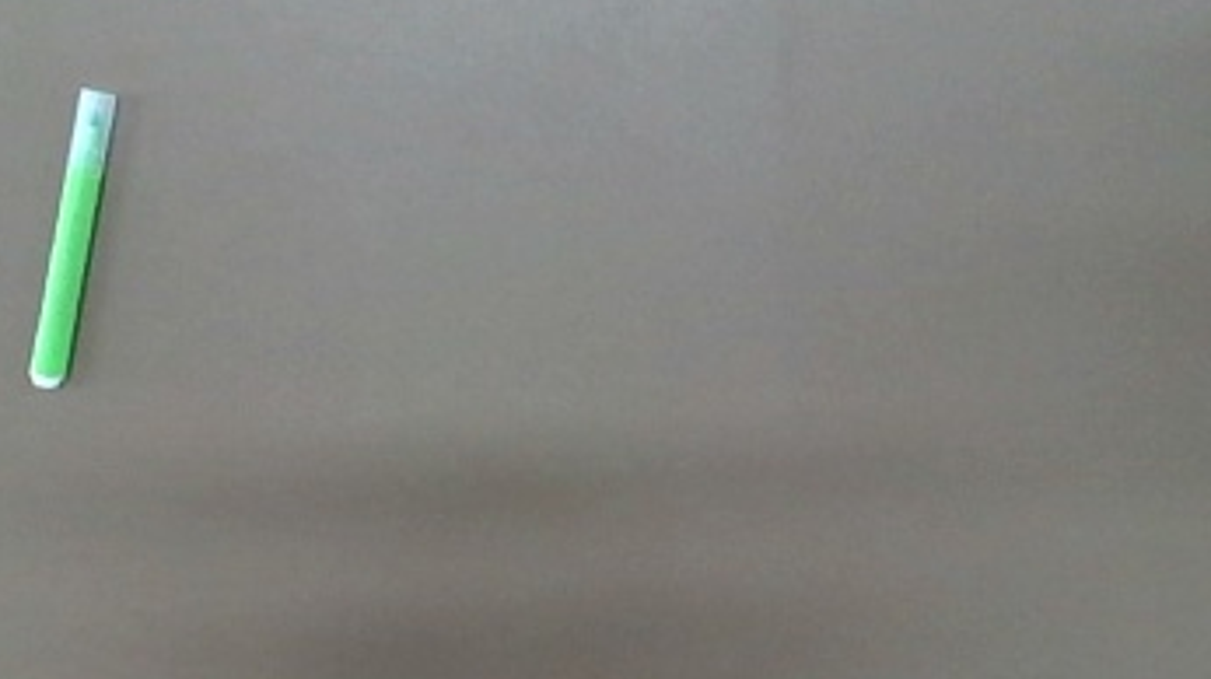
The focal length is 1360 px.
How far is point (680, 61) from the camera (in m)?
0.572
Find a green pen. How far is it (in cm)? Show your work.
Pixel: (99, 110)
Endpoints: (45, 388), (100, 92)
Apparent size = √((100 − 45)² + (388 − 92)²) = 301 px
True size ≈ 13.2 cm
Depth = focal length × true size / apparent size = 1360 × 13.2 / 301 = 59.6 cm
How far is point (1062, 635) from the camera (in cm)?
60.4
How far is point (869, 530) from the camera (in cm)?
60.0
